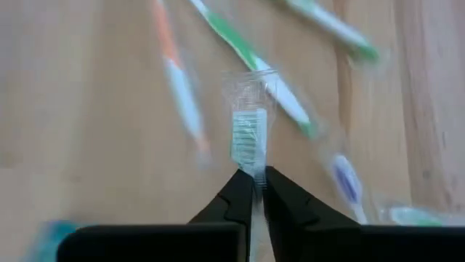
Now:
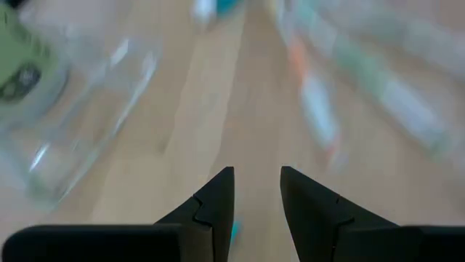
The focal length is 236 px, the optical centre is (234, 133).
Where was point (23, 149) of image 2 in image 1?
out of view
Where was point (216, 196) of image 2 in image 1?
on the gripper
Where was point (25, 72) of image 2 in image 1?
out of view
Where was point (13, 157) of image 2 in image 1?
out of view
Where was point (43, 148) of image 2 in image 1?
out of view
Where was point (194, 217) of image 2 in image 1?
on the gripper
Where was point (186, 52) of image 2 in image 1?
[32, 41]
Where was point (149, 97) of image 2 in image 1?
out of view
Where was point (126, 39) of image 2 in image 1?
out of view
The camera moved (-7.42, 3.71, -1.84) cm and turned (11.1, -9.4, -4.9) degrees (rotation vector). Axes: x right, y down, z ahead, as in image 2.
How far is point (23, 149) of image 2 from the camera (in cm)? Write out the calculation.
Match in image 1: out of view, so can't triangulate
Depth by eye ≈ 22.4 cm
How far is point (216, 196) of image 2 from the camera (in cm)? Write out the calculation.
Match in image 1: it moves with the camera, so can't triangulate
Depth by eye ≈ 7.4 cm
